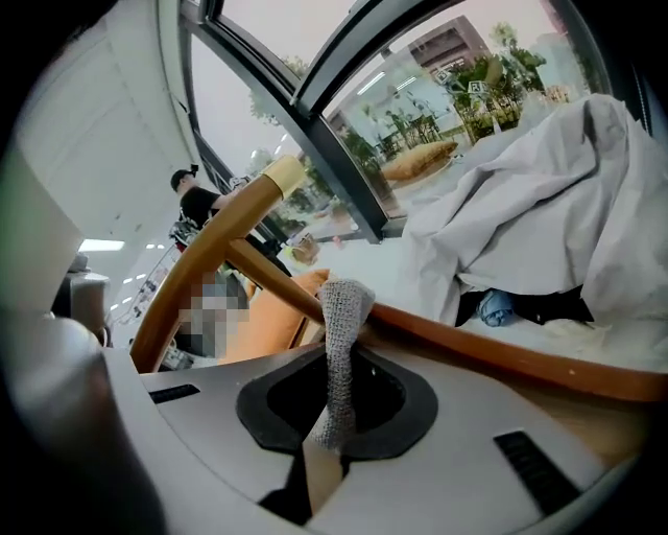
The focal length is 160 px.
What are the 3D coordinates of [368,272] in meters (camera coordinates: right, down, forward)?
(0.114, 0.025, 0.654)

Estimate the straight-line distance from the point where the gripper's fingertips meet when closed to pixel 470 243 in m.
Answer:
0.311

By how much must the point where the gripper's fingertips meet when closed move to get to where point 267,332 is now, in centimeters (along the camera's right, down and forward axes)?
(-21.5, 14.7, 32.2)

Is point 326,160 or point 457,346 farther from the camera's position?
point 326,160

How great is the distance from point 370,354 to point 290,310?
434 millimetres

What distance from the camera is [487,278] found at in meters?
0.240

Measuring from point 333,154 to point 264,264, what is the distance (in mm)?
622

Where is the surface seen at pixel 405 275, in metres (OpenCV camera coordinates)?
(0.198, 0.028, 0.470)

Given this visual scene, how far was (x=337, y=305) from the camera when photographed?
3.70 inches

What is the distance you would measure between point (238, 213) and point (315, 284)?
1.486 feet

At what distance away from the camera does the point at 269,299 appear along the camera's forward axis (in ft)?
1.833

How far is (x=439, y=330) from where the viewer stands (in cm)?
7.4

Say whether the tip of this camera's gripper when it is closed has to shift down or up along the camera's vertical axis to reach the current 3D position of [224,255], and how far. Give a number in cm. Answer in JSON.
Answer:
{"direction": "up", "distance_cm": 6.1}

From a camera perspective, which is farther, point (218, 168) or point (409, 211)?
point (218, 168)

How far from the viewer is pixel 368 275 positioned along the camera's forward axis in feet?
2.108

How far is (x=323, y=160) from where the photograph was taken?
1.764 feet

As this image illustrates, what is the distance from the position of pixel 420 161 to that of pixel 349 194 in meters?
0.747

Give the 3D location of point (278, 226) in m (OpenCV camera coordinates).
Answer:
(-0.861, -0.542, 2.024)

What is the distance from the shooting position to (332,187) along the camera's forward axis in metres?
0.624

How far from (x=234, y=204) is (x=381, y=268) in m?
0.580

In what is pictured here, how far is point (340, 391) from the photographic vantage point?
8.5cm

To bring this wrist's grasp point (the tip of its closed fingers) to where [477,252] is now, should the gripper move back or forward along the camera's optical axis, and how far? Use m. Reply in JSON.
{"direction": "forward", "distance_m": 0.148}

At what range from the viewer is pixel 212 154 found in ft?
4.537

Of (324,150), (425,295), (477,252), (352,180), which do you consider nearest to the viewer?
(477,252)

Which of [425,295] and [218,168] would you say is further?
[218,168]

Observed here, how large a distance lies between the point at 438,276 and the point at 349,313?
0.305 meters

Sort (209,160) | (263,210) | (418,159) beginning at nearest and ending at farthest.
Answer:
1. (263,210)
2. (418,159)
3. (209,160)
